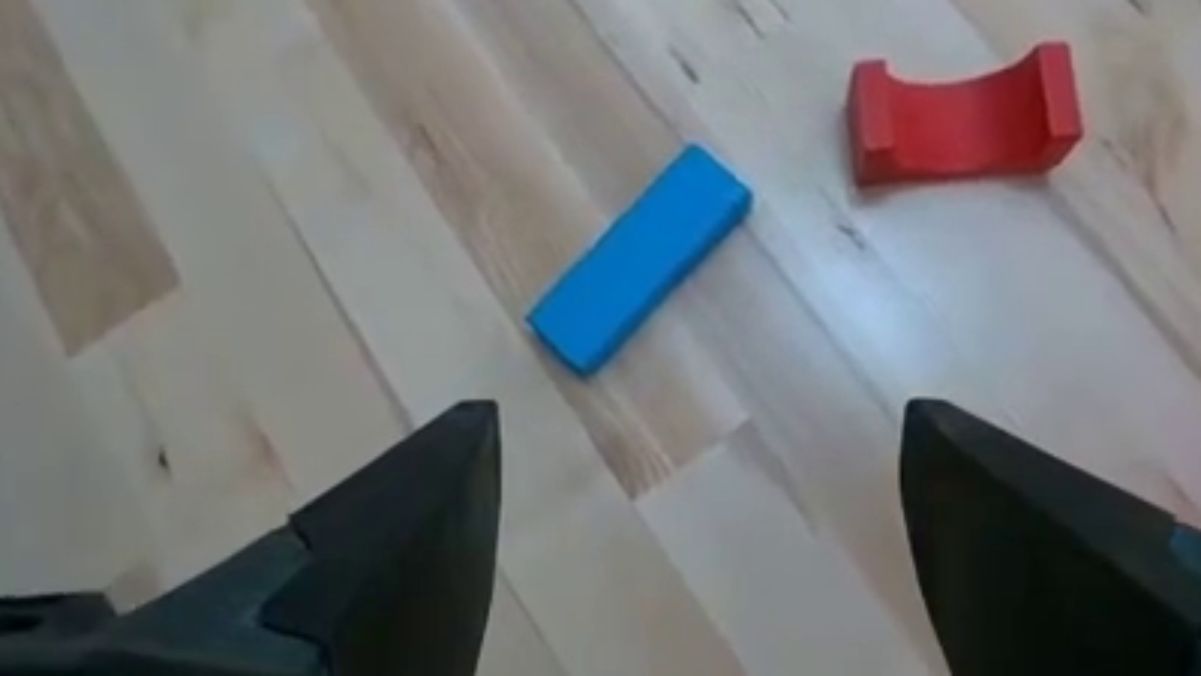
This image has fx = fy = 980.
### At a 2 inches opening, is the blue block located at (662, 238) too wide for the gripper fingers?
no

### With the blue block located at (662, 238) as the reference, is the red arched block located at (989, 124) down or up on screen?
up

### From the camera's view, to reach the blue block located at (662, 238), which way must the red arched block located at (989, 124) travel horizontally?
left

